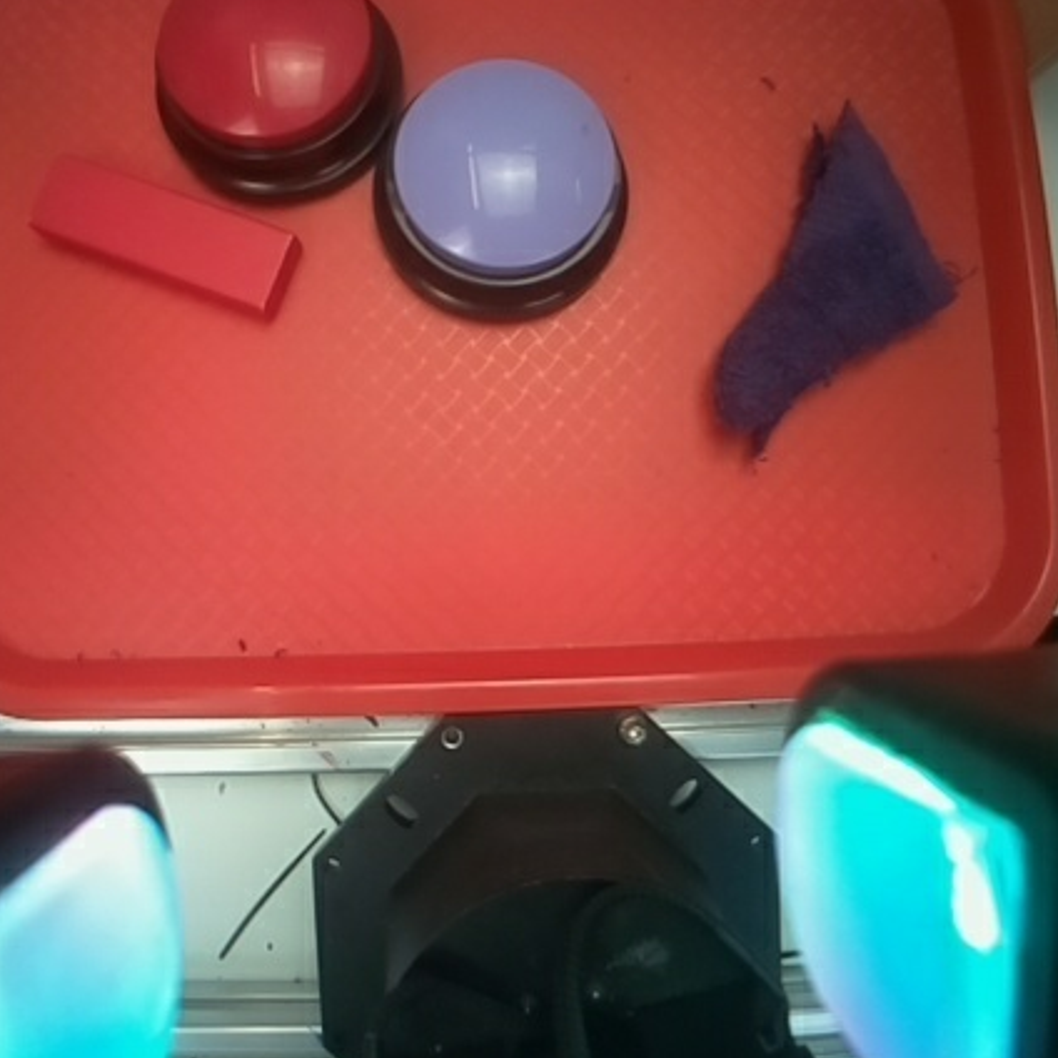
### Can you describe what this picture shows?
A red tray holds a red block, a red button, a lavender button and a dark purple cloth, with parts of a robot gripper visible at the bottom.

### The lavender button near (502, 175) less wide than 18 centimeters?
Yep

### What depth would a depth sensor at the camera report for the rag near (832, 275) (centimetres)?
It's 28.1 centimeters away.

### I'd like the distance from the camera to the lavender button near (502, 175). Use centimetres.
Around 26.2 centimeters.

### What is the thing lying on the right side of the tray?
A dark purple piece of cloth

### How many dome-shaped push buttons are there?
There are two dome-shaped push buttons.

